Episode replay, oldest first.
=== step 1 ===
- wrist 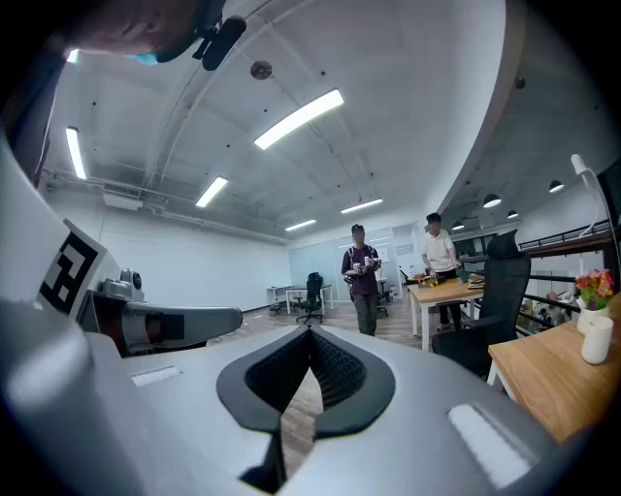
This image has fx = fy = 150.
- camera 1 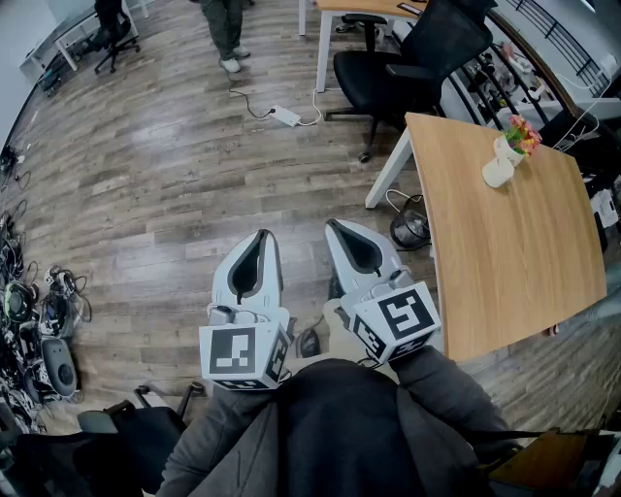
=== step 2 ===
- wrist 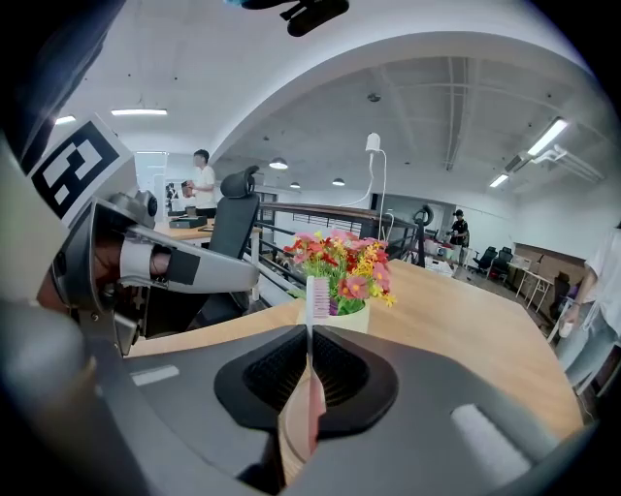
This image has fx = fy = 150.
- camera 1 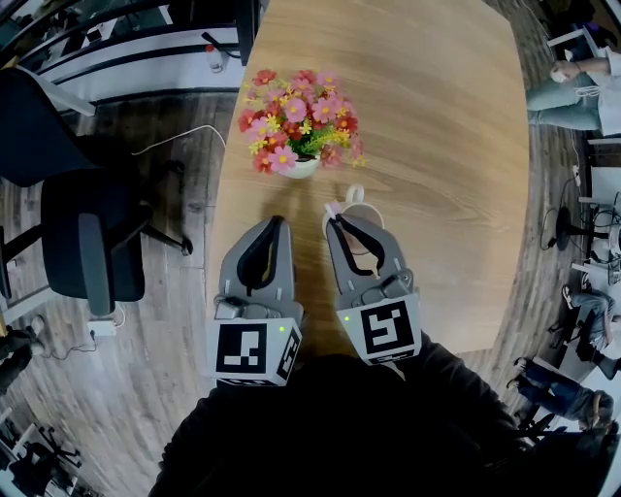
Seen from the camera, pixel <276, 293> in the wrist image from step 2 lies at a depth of 5.3 ft.
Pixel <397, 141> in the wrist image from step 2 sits 10.0 ft from the camera.
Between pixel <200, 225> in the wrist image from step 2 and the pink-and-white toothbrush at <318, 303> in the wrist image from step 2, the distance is 4.7 ft.
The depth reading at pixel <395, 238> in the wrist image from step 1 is 14.0 ft.
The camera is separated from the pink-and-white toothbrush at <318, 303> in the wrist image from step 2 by 0.4 ft.
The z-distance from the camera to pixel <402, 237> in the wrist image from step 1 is 13.7 ft.
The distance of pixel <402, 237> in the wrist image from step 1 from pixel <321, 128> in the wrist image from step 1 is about 12.5 ft.
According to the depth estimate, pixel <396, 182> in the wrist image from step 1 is 12.4 ft from the camera.
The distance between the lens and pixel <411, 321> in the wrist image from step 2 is 1.0 ft.
